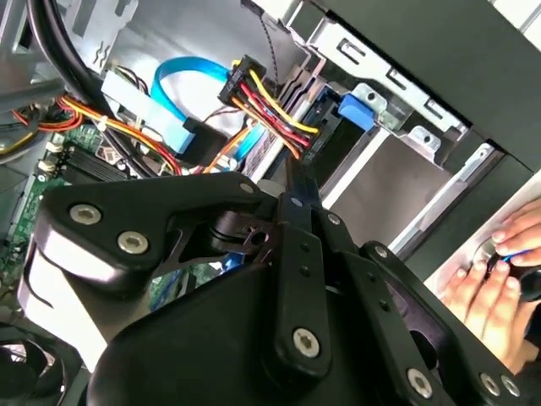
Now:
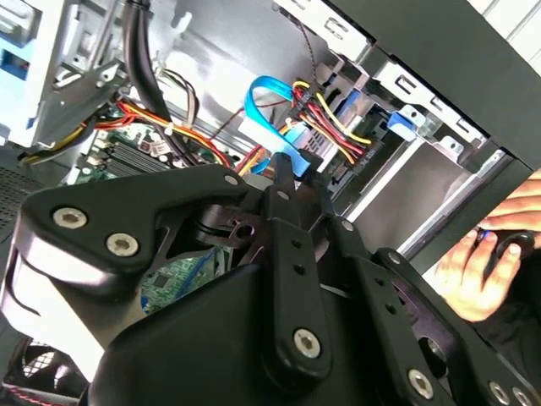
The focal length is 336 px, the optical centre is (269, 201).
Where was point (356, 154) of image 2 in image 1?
[301, 146]
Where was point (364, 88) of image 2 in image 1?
[319, 73]
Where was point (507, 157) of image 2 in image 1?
[497, 154]
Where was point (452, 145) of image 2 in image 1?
[426, 139]
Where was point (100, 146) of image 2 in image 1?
[51, 150]
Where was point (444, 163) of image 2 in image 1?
[427, 170]
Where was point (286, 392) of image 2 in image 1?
on the gripper
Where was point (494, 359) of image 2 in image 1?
on the gripper
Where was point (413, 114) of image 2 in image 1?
[371, 96]
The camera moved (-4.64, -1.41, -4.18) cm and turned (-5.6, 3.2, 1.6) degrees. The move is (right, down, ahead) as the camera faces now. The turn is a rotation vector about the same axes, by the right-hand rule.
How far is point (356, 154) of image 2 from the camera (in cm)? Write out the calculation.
In image 1: (301, 146)
Lens distortion: small
Corrected for the turn = (301, 146) rotated by (5.6, -3.2, -1.6) degrees = (281, 111)
Shift in x = 281 - 356 = -75 px
Pixels from centre = 281 - 269 = 12 px
Depth = (focal length × move right - pixels from centre × move ahead) / shift = (336 × (-4.64) - 12 × (-4.18)) / (-75) = (-1559.04 - (-50.16)) / (-75) = -1508.88 / (-75) = 20.1 cm
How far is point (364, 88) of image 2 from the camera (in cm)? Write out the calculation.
In image 1: (319, 73)
Lens distortion: small
Corrected for the turn = (319, 73) rotated by (5.6, -3.2, -1.6) degrees = (298, 34)
Shift in x = 298 - 364 = -66 px
Pixels from centre = 298 - 269 = 29 px
Depth = (focal length × move right - pixels from centre × move ahead) / shift = (336 × (-4.64) - 29 × (-4.18)) / (-66) = (-1559.04 - (-121.22)) / (-66) = -1437.82 / (-66) = 21.8 cm
